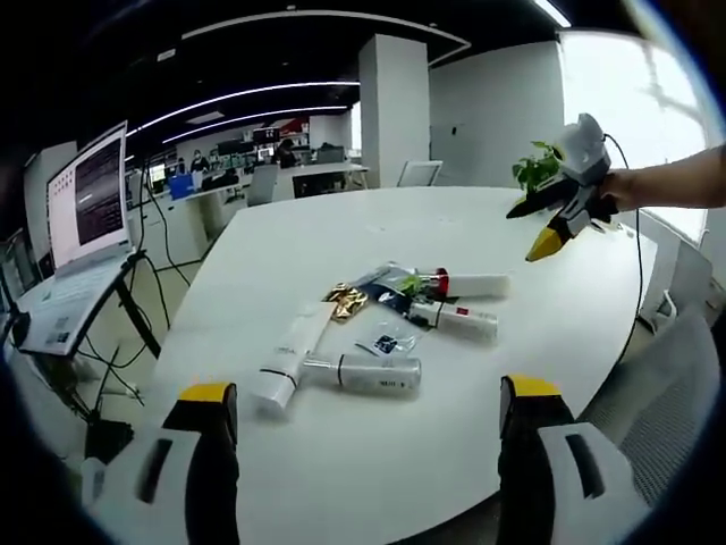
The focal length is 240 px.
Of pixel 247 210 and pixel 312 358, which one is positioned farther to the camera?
pixel 247 210

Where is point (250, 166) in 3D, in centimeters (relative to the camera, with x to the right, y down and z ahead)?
(-272.8, -242.0, 467.0)

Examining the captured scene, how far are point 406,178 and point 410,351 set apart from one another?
1211 mm

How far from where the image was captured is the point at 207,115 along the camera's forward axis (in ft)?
12.720

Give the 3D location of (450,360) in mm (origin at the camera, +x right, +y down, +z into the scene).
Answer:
(100, 108, 264)

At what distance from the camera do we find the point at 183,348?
0.270 metres

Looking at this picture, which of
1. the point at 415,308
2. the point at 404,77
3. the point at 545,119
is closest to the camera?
the point at 415,308

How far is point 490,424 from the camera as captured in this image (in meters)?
0.183

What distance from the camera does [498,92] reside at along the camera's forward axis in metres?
2.041

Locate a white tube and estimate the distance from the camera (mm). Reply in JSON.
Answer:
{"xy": [288, 361], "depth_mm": 235}

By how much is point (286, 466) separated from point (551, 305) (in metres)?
0.452

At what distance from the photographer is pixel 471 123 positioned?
264.2 cm

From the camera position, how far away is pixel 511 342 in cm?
27.6

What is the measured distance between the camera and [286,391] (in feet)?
0.685

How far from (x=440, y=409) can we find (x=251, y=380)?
0.706 feet

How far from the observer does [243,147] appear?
173.98 inches

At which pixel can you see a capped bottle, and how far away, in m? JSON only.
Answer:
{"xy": [366, 371], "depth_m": 0.226}

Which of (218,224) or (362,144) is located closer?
(218,224)

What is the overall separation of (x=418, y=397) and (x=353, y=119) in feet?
21.403
